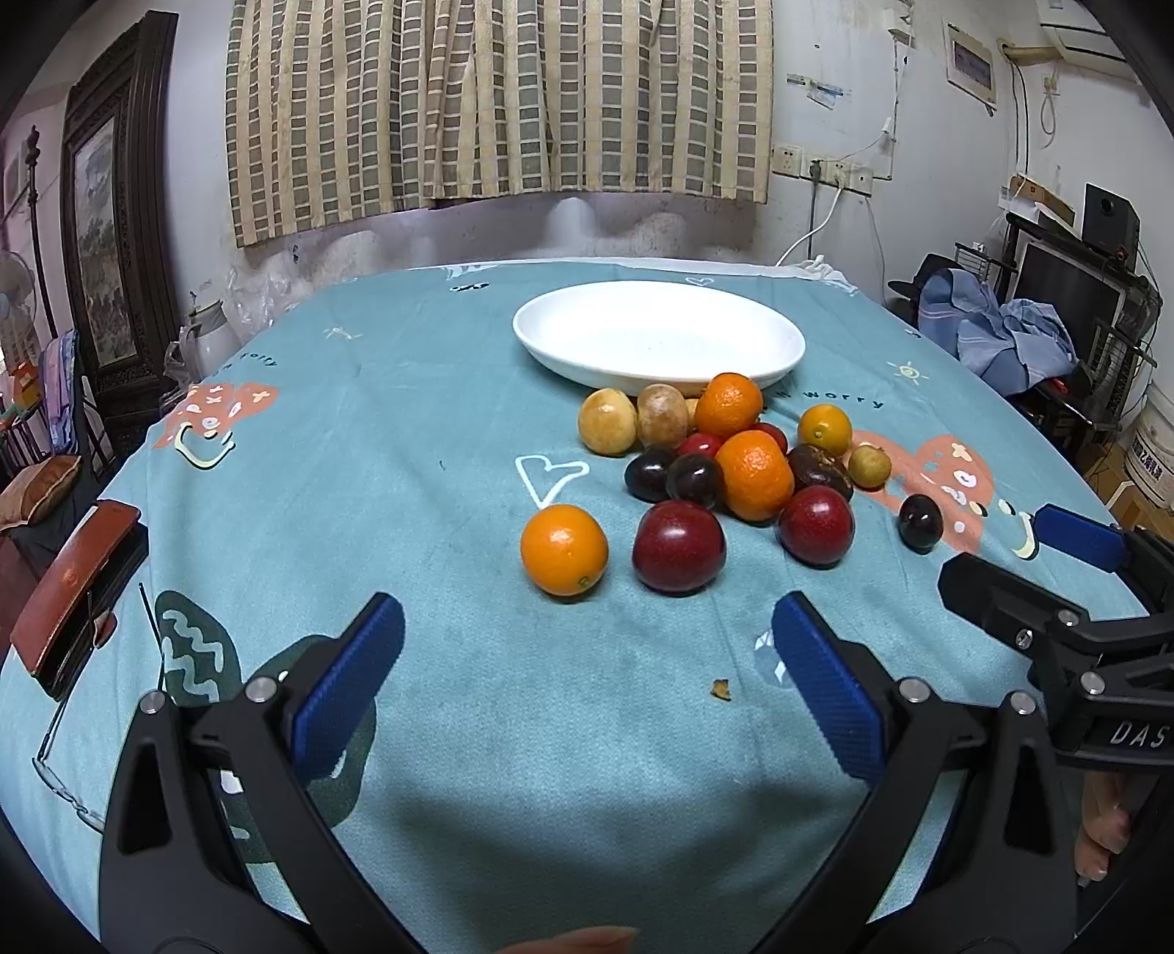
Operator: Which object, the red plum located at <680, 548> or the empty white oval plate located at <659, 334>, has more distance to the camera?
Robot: empty white oval plate
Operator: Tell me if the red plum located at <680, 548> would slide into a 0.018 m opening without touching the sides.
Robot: No.
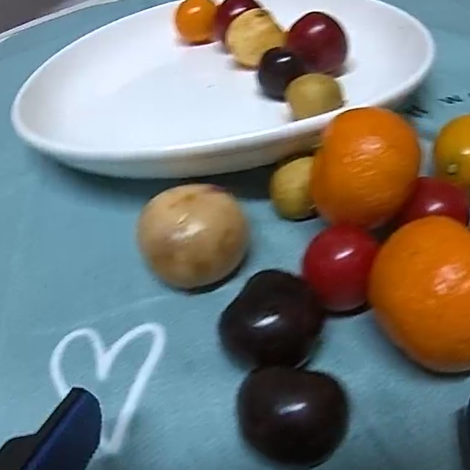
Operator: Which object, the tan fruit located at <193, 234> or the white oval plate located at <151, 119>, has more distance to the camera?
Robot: white oval plate
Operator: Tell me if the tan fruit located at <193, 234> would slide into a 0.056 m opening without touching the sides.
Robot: Yes.
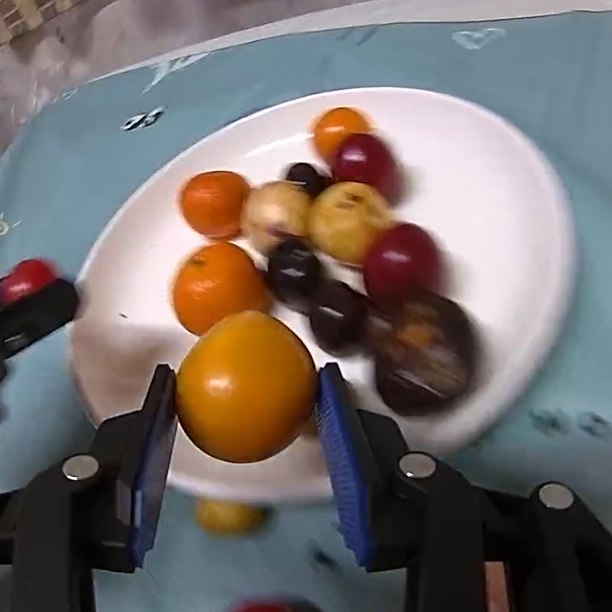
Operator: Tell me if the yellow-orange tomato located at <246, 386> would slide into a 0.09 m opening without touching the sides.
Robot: Yes.
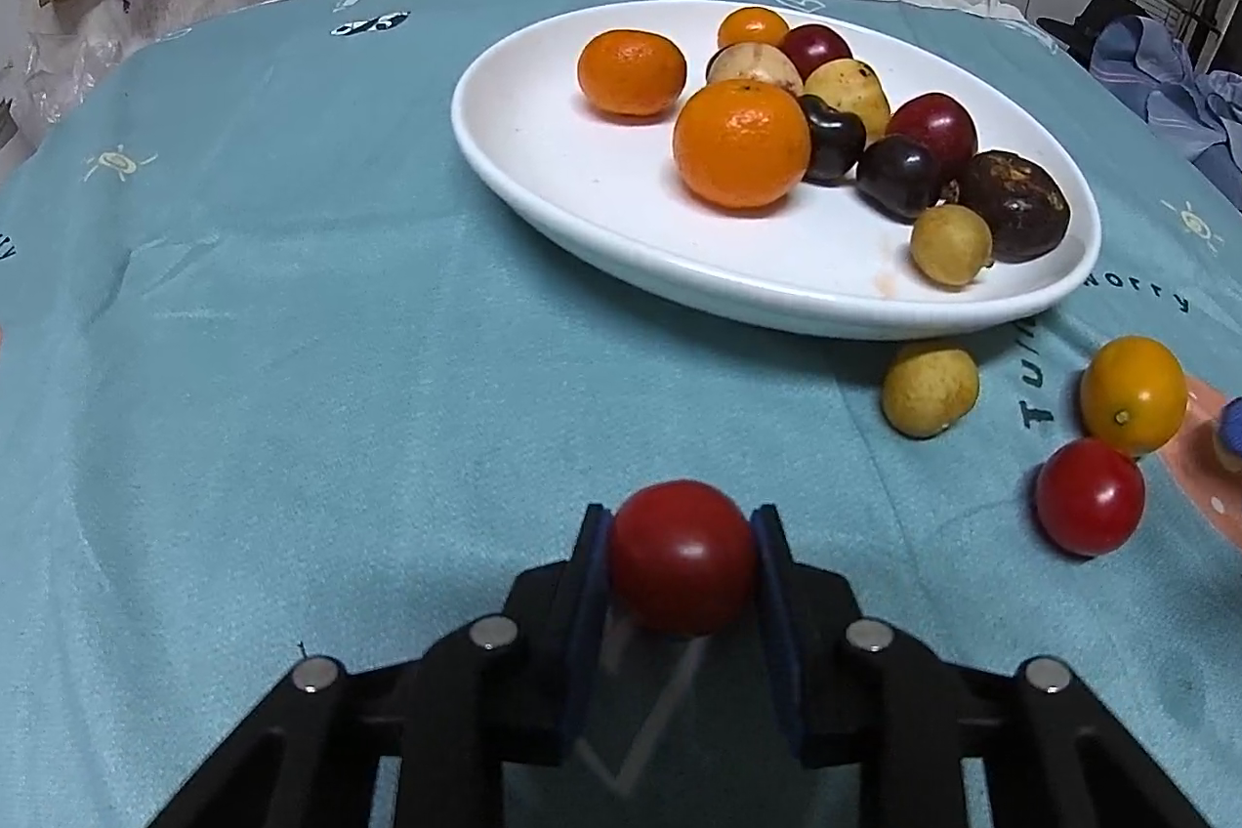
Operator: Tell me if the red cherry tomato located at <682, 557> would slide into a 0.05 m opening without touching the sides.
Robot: Yes.
